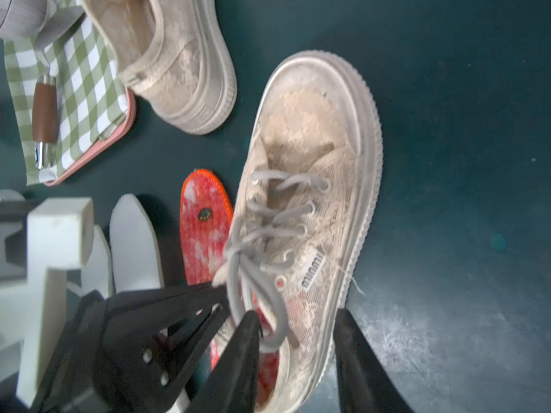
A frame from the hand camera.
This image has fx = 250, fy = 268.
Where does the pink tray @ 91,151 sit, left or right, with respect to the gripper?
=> Left, as far as I can tell.
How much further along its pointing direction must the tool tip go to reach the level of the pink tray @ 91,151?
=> About 10.0 inches, forward only.
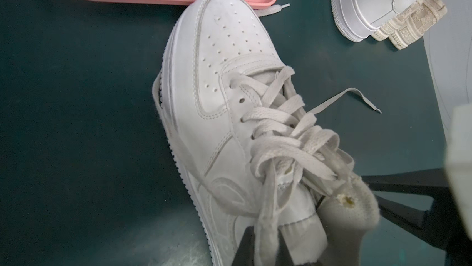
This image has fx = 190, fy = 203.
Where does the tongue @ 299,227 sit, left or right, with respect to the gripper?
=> Right, as far as I can tell.
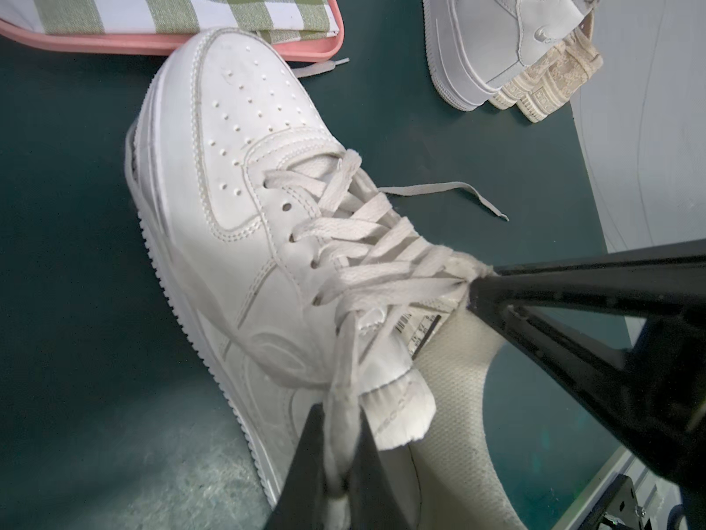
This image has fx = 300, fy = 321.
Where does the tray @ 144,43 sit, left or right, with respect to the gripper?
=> Left, as far as I can tell.
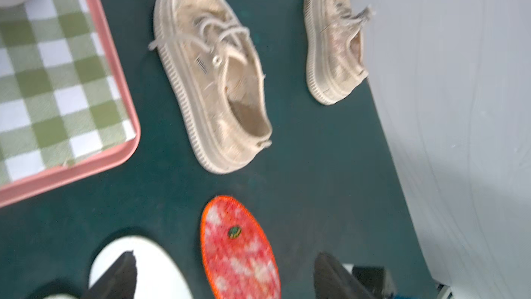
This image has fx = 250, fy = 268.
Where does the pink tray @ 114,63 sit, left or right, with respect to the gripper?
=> Left, as far as I can tell.
